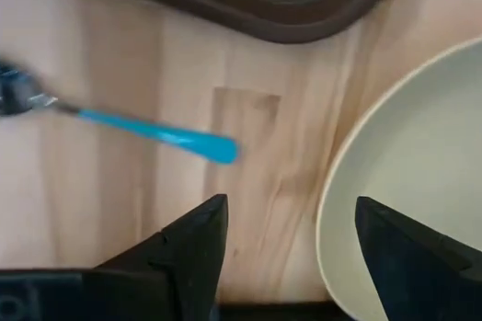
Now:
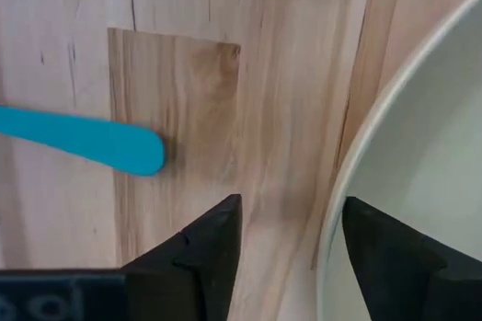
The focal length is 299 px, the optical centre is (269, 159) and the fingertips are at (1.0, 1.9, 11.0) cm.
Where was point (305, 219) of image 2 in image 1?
[309, 193]
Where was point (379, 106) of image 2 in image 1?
[354, 132]
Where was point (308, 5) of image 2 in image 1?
[318, 77]
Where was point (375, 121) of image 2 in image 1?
[350, 142]
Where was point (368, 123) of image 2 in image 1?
[346, 142]
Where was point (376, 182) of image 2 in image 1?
[352, 173]
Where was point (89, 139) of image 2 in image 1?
[199, 143]
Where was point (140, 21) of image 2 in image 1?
[230, 83]
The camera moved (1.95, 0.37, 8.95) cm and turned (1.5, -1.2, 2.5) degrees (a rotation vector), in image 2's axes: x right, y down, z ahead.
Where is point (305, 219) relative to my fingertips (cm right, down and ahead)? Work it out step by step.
Same point in image 1: (309, 193)
Lens distortion: small
Without the rotation = (309, 193) rotated by (-1.5, 1.2, -2.5) degrees = (317, 199)
Disparity in y = 199 - 219 = -20 px
Pixels from centre = 199 - 159 = 40 px
Depth = (focal length * move down - pixels from centre * move ahead) / disparity = (299 * 0.37 - 40 * 8.95) / (-20) = (110.63 - 358) / (-20) = -247.37 / (-20) = 12.4 cm
Right of the camera = (x - centre x) * depth / focal length = (305 - 269) * 12.4 / 299 = 1.5 cm
Down from the camera = (y - centre y) * depth / focal length = (219 - 159) * 12.4 / 299 = 2.5 cm
Offset = (right, down, depth) - fingertips = (1.5, 2.5, 12.4) - (1.0, 1.9, 11.0) = (0.5, 0.6, 1.4) cm
Would closing now pinch that exact spot? maybe
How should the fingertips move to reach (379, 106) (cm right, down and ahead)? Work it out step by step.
Same point in image 1: (354, 132)
Lens distortion: small
Without the rotation = (354, 132) rotated by (-1.5, 1.2, -2.5) degrees = (360, 136)
Disparity in y = 136 - 106 = 30 px
Pixels from centre = 136 - 159 = -23 px
Depth = (focal length * move down - pixels from centre * move ahead) / disparity = (299 * 0.37 - (-23) * 8.95) / 30 = (110.63 - (-205.85)) / 30 = 316.48 / 30 = 10.5 cm
Right of the camera = (x - centre x) * depth / focal length = (379 - 269) * 10.5 / 299 = 3.9 cm
Down from the camera = (y - centre y) * depth / focal length = (106 - 159) * 10.5 / 299 = -1.9 cm
Offset = (right, down, depth) - fingertips = (3.9, -1.9, 10.5) - (1.0, 1.9, 11.0) = (2.9, -3.8, -0.5) cm
Would closing now pinch that exact spot? no
